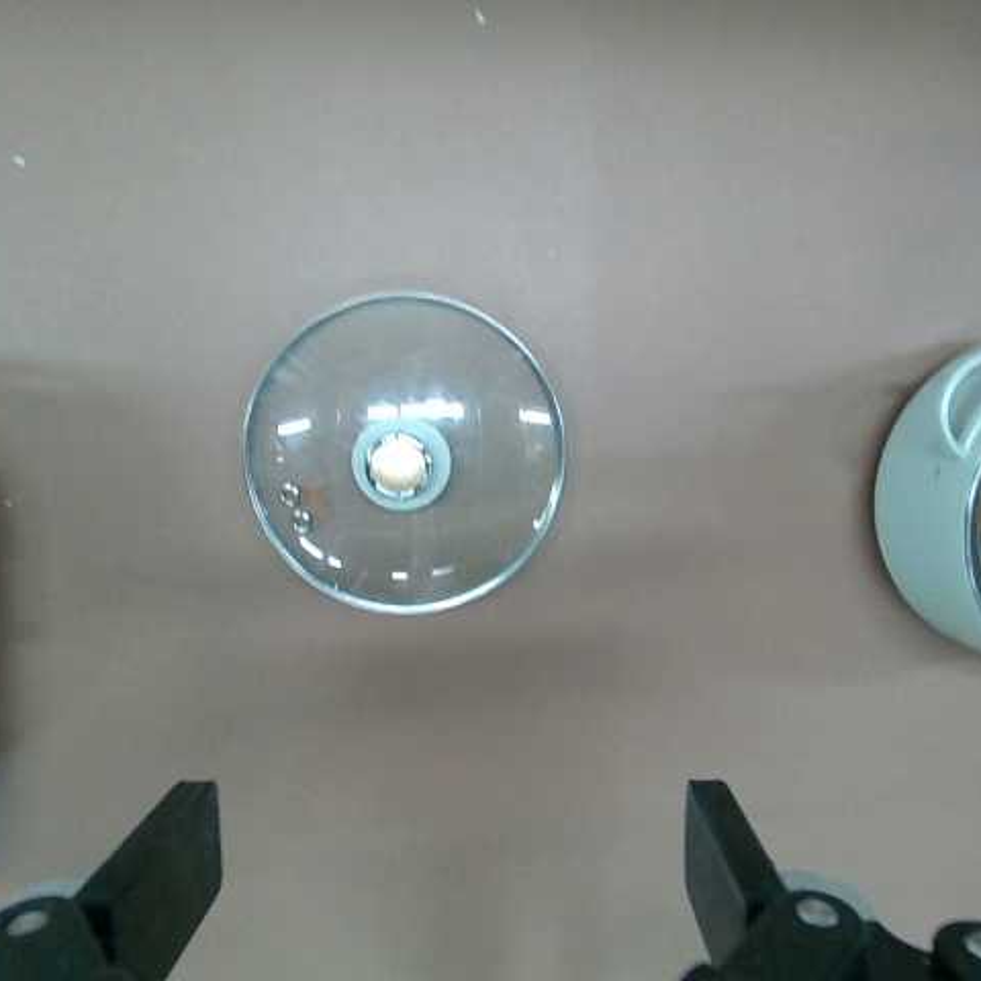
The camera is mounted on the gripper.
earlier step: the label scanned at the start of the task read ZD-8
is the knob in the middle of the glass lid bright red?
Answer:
no, it's cream coloured
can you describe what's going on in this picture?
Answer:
a round clear glass lid with a pale knob lies on a plain brownish-grey surface. part of a rounded mint green object shows at the right edge, and two dark gripper fingers reach in from the bottom corners.
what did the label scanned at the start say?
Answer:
the label read ZD-8.
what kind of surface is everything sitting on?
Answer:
a plain brownish-grey surface
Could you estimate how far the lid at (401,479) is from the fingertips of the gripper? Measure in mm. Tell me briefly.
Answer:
Roughly 387 mm.
